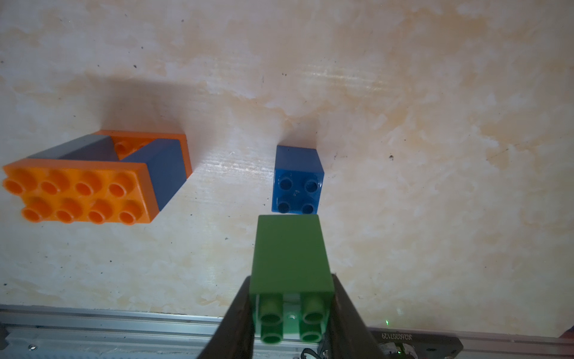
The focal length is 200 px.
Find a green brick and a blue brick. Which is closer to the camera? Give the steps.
Green brick: at (291, 289), depth ≈ 6.3 cm
Blue brick: at (297, 182), depth ≈ 11.8 cm
Compare the depths: 6.3 < 11.8
Answer: green brick
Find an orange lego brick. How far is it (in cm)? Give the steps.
Pixel: (68, 191)
Edges: (80, 221), (81, 160)
Span in the image = √((81 - 80)² + (221 - 160)²) = 61 px
Real span ≈ 3.3 cm
Depth = focal length × real span / span in the image = 200 × 3.3 / 61 = 10.8 cm
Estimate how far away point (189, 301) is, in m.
0.24
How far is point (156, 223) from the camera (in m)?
0.19
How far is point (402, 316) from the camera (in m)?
0.26
